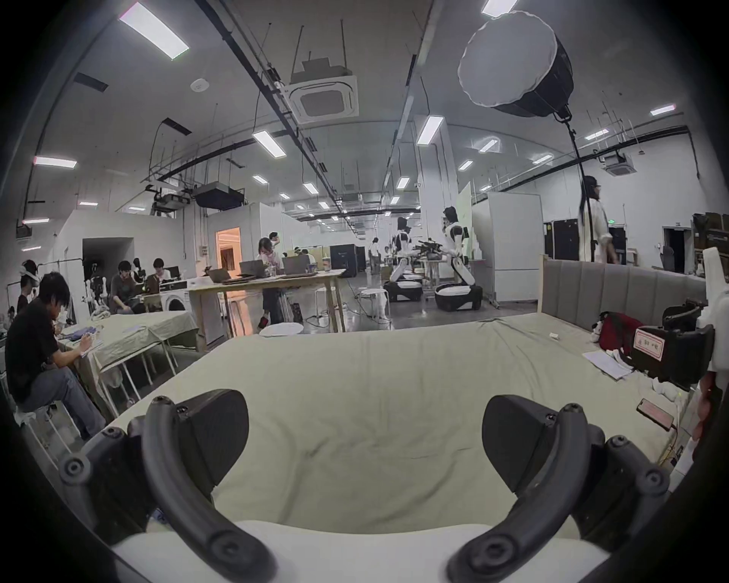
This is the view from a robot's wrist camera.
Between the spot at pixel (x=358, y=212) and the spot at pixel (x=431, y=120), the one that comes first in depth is the spot at pixel (x=431, y=120).
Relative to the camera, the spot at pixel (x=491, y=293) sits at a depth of 3.1 m.
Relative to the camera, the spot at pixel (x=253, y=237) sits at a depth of 6.2 m.
